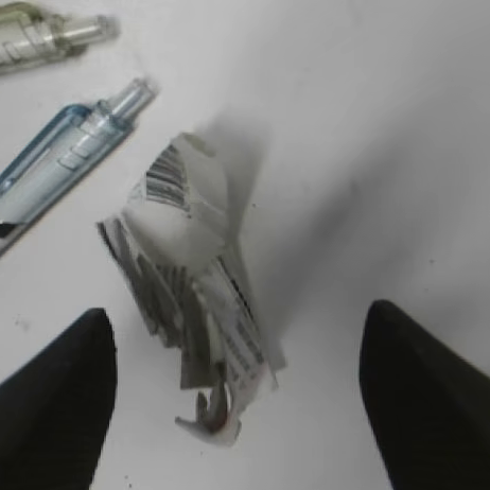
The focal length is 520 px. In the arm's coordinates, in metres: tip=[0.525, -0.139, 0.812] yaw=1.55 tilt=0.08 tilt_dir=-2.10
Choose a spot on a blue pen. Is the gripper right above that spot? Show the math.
Blue pen: at (83, 135)
Spot straight below the gripper: (245, 271)
Offset right in the picture ≈ -0.043 m
Offset up in the picture ≈ 0.040 m
Picture right, in the arm's axes = (cos(yaw), sin(yaw)) = (cos(1.55), sin(1.55)) = (0.021, 1.000)
Picture up, in the arm's axes = (-sin(yaw), cos(yaw)) = (-1.000, 0.021)
Move = offset right * picture right + offset up * picture up = -0.043 * (0.021, 1.000) + 0.040 * (-1.000, 0.021) = (-0.041, -0.042) m
Target = tip + move = (0.525, -0.139) + (-0.041, -0.042) = (0.484, -0.181) m
Length of the move = sqrt((-0.041)^2 + (-0.042)^2) = 0.059 m
Lined up (within 0.02 m)? 0.059 >= 0.02, so no
